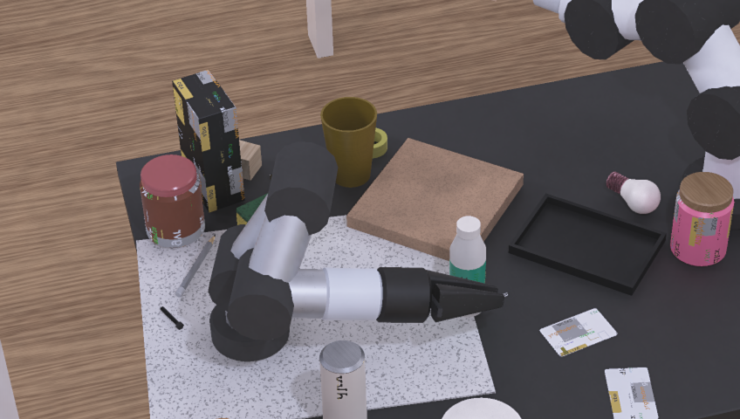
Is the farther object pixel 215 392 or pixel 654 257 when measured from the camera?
pixel 654 257

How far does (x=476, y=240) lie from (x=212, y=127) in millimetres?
404

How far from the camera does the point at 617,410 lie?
6.804 ft

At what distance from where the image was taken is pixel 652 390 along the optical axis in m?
2.097

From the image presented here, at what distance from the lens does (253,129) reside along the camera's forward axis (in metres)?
3.866

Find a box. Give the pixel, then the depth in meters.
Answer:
[209, 138], 2.284 meters

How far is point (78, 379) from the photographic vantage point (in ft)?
10.817

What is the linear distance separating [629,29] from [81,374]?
4.807 ft

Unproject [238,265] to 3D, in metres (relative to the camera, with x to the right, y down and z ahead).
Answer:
(-0.157, 0.067, 2.028)

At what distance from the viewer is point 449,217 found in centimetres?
231.0

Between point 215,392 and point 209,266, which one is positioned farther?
point 209,266

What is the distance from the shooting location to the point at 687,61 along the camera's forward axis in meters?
2.232

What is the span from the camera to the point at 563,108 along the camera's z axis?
2.524 meters

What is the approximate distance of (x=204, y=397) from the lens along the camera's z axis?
6.899 ft

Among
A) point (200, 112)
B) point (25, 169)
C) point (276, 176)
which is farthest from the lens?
point (25, 169)

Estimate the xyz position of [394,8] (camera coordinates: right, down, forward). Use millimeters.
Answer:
(62, -501, 4215)

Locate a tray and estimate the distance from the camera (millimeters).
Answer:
[587,243], 2296 millimeters

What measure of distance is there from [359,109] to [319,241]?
0.204 meters

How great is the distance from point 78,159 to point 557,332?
1.874m
